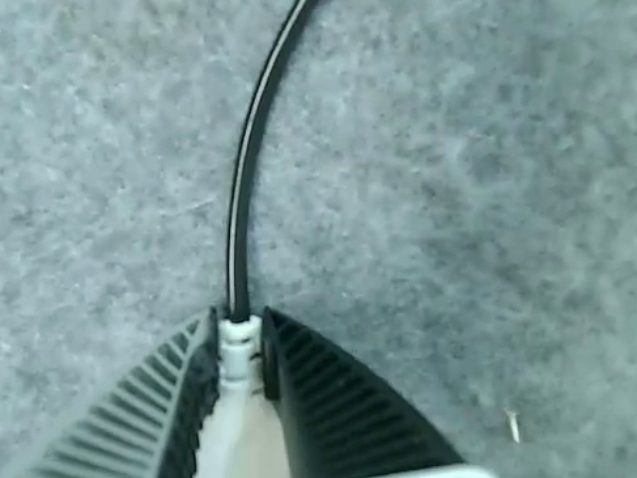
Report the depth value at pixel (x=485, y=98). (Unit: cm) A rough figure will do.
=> about 12 cm
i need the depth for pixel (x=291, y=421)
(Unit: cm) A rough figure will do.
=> about 10 cm
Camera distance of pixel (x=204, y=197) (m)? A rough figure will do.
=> about 0.12 m
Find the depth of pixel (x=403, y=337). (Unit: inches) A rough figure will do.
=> about 5 in
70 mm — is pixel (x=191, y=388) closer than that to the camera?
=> no
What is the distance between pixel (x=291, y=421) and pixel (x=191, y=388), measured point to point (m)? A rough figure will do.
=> about 0.02 m
